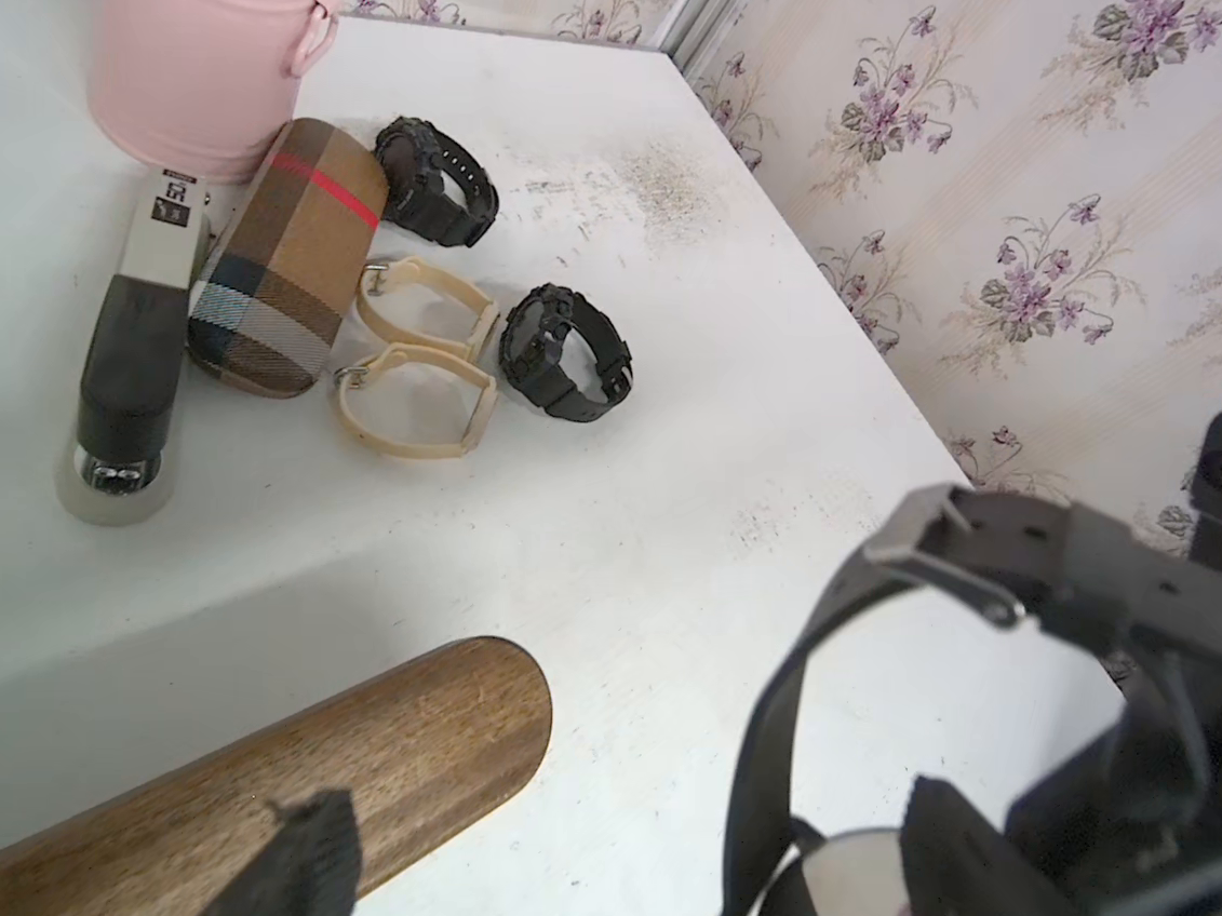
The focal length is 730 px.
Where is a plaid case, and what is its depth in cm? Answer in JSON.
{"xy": [277, 281], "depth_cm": 32.6}
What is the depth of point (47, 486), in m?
0.272
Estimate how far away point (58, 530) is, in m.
0.267
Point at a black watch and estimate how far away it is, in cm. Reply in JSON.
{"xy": [421, 156], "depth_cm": 40.0}
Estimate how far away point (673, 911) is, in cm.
31.9
